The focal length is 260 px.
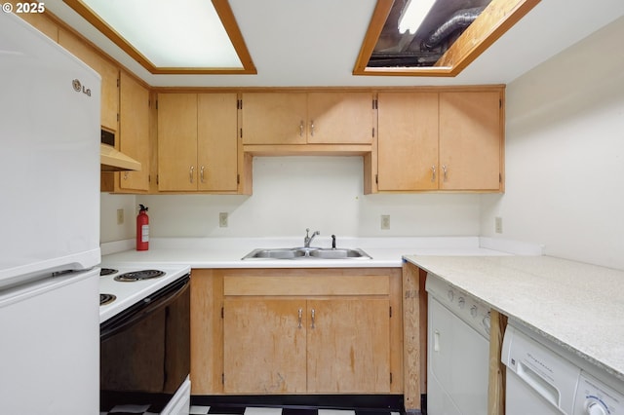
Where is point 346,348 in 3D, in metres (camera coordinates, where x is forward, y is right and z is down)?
(1.61, 0.21, 0.85)

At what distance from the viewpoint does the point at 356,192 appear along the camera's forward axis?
2170 millimetres

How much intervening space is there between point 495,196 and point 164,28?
2.39m

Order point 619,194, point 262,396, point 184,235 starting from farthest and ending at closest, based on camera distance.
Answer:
point 184,235, point 262,396, point 619,194

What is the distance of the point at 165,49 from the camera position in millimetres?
1511

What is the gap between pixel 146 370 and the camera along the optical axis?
1.12m

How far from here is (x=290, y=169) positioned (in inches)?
85.3

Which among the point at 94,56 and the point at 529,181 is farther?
the point at 529,181

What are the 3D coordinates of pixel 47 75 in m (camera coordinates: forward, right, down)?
(0.55, -0.55, -0.27)

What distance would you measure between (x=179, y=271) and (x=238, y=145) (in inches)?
36.4

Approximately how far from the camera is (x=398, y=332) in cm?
161

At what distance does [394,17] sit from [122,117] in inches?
67.3

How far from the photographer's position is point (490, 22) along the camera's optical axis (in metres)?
1.32

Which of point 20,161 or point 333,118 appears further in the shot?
point 333,118

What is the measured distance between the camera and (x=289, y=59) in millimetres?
1555

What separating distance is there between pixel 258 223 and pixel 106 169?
3.57ft

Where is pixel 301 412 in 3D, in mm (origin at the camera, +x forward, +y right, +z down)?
(1598, -62, 1238)

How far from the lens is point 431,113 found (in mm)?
1893

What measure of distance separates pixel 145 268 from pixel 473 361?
5.59ft

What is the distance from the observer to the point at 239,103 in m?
1.88

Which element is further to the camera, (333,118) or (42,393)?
(333,118)

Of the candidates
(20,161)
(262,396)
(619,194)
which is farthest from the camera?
(262,396)

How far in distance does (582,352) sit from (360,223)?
1.60m
